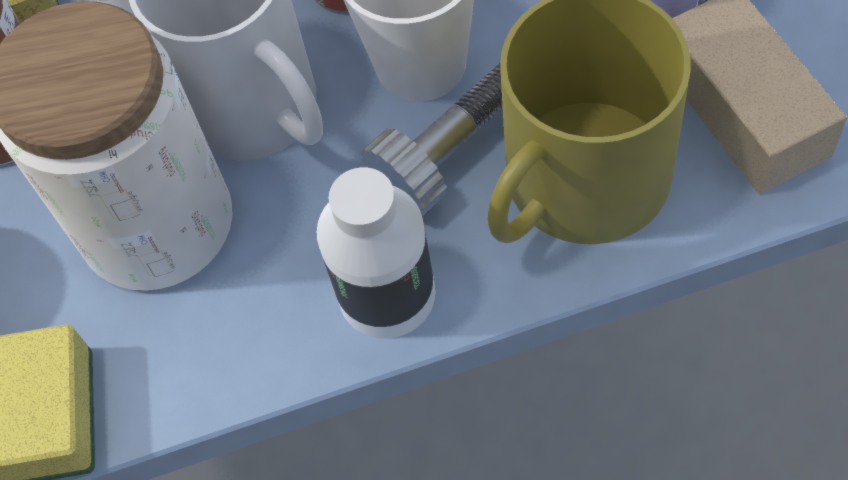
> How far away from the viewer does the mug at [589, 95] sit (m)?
0.716 meters or so.
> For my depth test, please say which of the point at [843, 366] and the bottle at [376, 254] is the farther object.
The point at [843, 366] lies farther out.
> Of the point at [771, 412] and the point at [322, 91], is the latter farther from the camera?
no
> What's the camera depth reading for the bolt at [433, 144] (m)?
That's 0.685 meters.
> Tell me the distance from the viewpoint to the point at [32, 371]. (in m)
About 0.643 meters.
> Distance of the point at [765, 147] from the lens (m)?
Its depth is about 0.658 meters.
